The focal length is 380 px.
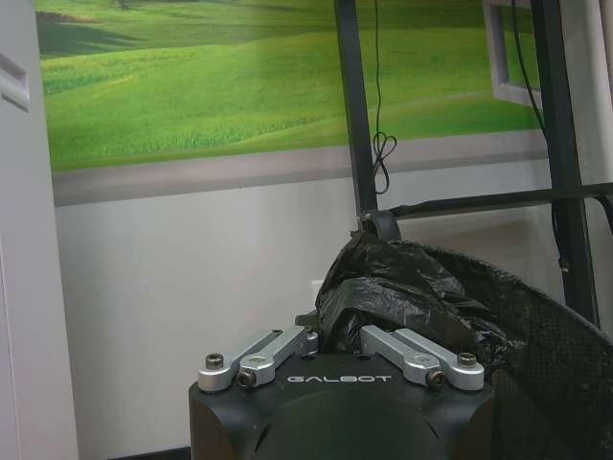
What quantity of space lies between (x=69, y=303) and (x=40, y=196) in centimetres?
37.3

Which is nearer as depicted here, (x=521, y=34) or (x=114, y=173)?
(x=114, y=173)

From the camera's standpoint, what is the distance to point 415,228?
39.37 inches

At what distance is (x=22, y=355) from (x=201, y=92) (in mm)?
686

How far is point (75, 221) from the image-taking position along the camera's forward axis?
91.5 cm

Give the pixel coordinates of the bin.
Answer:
[560,375]

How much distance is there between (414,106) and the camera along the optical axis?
100.6 cm

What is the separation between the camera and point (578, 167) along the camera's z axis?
36.23 inches

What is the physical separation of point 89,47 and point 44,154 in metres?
0.421

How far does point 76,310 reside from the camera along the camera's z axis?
91.3 cm

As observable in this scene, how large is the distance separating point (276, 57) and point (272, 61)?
0.014m

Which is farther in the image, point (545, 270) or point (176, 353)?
point (545, 270)

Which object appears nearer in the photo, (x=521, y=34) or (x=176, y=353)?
(x=176, y=353)

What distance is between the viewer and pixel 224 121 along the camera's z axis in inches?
37.59

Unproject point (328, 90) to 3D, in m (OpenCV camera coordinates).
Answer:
(0.056, -0.381, 0.983)

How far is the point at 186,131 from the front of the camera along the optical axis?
3.100 ft

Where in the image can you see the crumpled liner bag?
(402, 288)

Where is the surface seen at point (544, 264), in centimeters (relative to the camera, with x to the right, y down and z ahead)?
(65.8, 7.7, 103.7)

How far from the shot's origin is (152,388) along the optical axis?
3.052 ft
